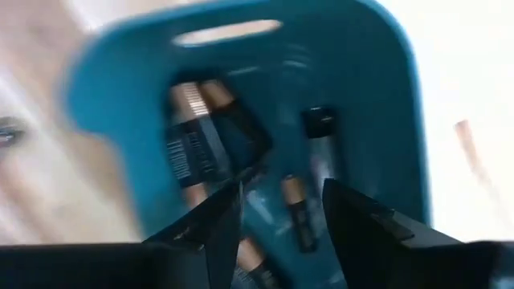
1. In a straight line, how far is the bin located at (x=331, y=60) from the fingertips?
About 68 mm from the bin located at (x=331, y=60).
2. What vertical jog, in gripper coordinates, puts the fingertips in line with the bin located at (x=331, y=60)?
Shift 50 mm up.
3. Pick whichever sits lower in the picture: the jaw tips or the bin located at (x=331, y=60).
The jaw tips are lower in the picture.
